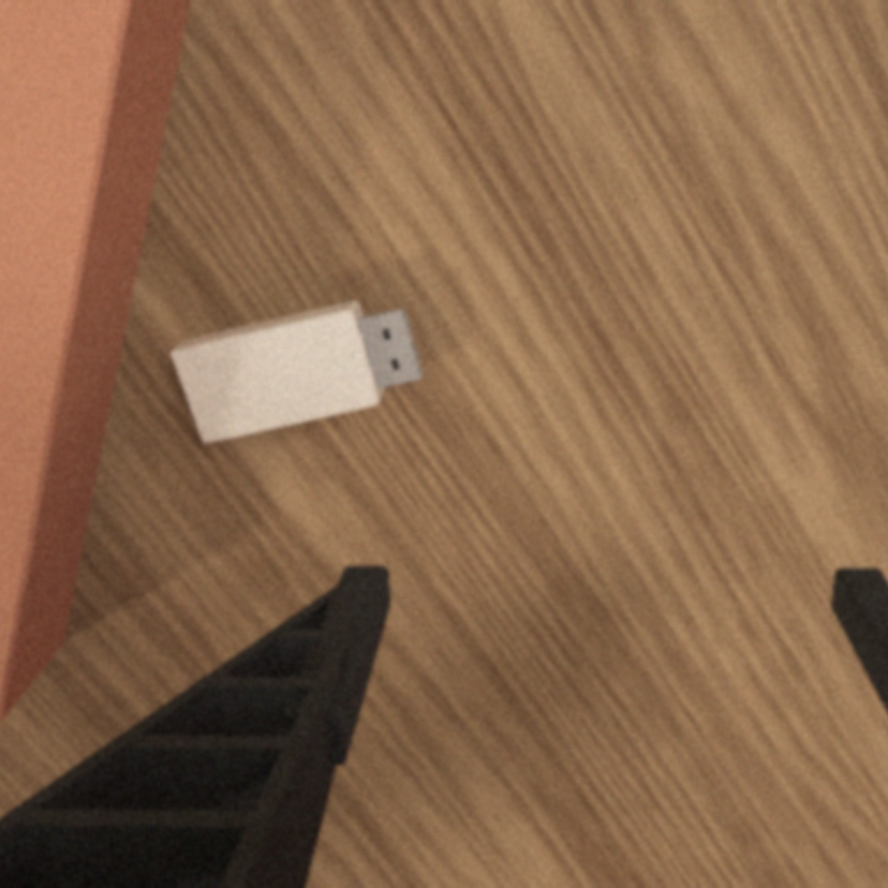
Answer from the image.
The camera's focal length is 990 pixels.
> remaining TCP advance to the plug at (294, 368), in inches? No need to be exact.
2 in
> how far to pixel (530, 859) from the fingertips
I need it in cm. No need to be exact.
13 cm
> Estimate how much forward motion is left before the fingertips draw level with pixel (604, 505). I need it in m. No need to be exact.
0.06 m
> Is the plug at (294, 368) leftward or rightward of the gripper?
Left
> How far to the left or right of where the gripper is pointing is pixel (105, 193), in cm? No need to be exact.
Left by 8 cm
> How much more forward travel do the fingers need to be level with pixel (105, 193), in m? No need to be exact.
0.03 m
